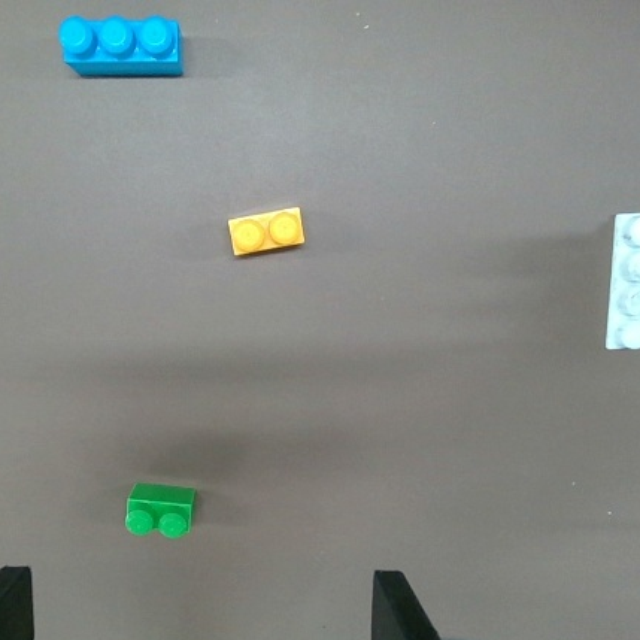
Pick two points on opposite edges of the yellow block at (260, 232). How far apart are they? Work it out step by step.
True size ≈ 6.1 cm
Opposite edges: (232, 238), (301, 225)
Size in pixels = √((301 - 232)² + (238 - 225)²) = 70 px
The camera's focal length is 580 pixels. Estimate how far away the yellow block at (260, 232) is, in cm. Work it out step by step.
Depth = focal length · true size / size in pixels = 580 · 6.1 / 70 = 50.5 cm
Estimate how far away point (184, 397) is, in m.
0.55
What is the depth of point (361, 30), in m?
0.48
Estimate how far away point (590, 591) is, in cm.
60.0
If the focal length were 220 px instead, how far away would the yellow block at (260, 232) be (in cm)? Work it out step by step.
Depth = focal length · true size / size in pixels = 220 · 6.1 / 70 = 19.2 cm
